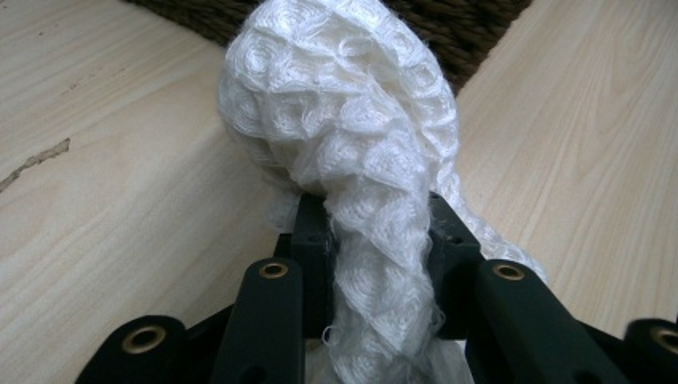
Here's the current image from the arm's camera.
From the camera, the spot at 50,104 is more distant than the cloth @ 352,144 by 7.1cm.
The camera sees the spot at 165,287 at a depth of 12.9cm.
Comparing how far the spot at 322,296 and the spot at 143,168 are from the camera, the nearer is the spot at 322,296.
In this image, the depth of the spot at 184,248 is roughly 13.6cm.
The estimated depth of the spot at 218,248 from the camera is 13.8cm.
